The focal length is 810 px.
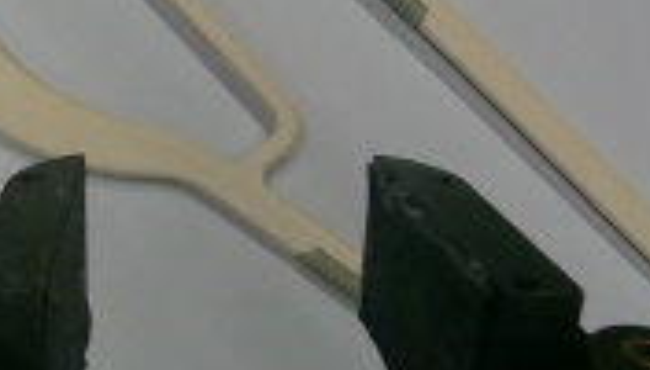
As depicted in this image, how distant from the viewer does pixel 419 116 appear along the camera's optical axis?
0.798 ft

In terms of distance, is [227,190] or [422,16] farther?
[422,16]

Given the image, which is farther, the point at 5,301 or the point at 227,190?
the point at 227,190

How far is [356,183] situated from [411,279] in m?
0.141

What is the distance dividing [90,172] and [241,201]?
0.137ft

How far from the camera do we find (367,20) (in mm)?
248

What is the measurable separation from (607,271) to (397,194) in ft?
0.543

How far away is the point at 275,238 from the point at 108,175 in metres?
0.048

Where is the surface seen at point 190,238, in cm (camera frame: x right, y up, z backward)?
(-3.6, -1.4, -21.3)

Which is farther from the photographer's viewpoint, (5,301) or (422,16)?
(422,16)

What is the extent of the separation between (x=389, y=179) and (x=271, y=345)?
0.121m

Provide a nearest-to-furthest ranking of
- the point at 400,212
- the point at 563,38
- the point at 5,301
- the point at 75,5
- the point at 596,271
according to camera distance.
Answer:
the point at 5,301 < the point at 400,212 < the point at 75,5 < the point at 596,271 < the point at 563,38

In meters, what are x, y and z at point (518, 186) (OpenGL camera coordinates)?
(0.053, 0.000, -0.245)

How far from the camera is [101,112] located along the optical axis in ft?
0.700

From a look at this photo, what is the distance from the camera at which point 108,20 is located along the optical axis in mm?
225

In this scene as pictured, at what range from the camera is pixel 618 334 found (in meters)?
0.077

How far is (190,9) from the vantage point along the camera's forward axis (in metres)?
0.231

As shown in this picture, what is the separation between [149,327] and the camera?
20.3 cm

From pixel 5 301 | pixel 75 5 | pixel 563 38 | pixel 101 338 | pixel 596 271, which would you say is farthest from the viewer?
pixel 563 38

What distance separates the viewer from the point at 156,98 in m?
0.222

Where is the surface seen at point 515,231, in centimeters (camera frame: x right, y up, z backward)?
(1.9, -0.5, -8.8)

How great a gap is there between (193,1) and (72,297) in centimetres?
16.6

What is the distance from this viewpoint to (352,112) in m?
0.237
